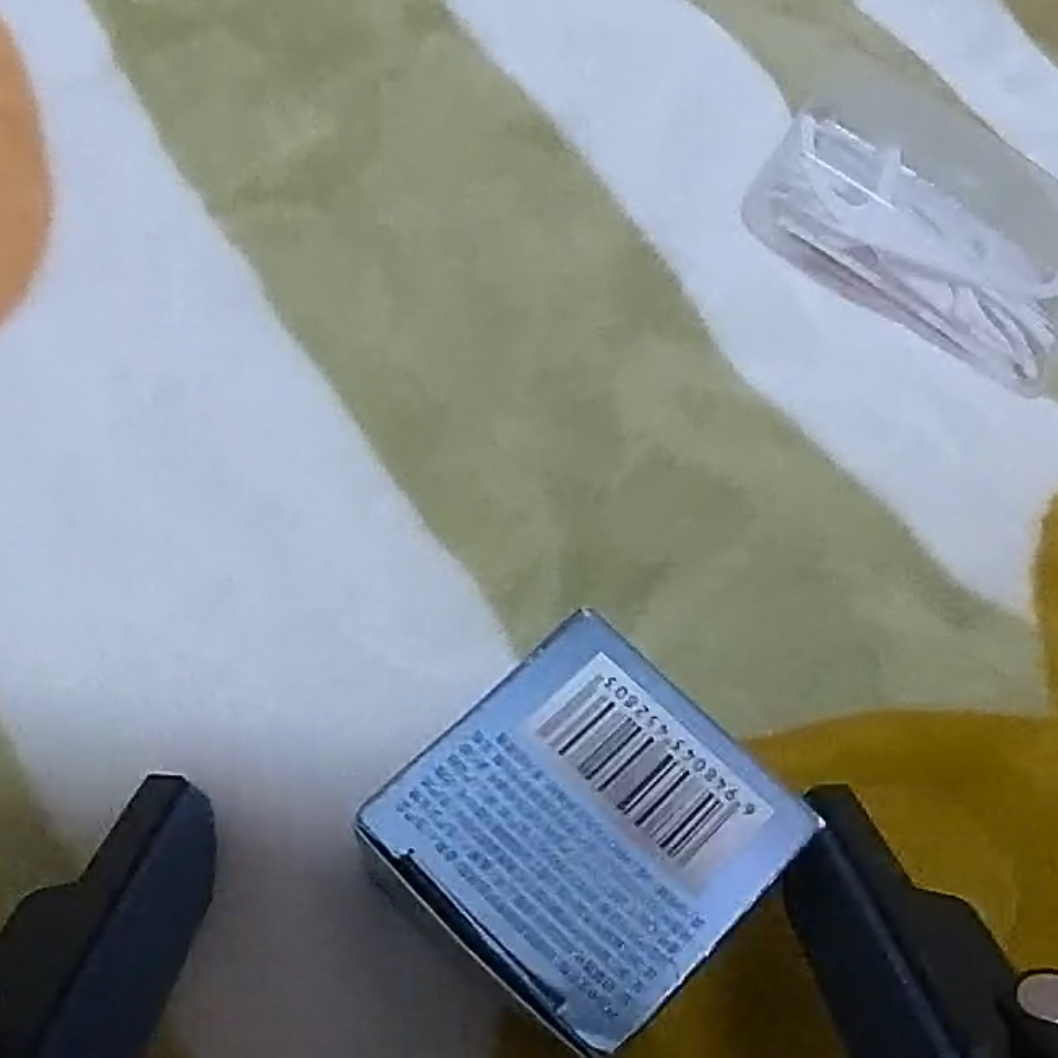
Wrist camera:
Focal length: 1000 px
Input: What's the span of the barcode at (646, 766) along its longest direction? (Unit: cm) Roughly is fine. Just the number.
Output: 2
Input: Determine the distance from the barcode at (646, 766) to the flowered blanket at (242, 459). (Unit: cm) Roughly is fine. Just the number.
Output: 7
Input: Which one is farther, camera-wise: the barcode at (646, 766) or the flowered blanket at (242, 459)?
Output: flowered blanket
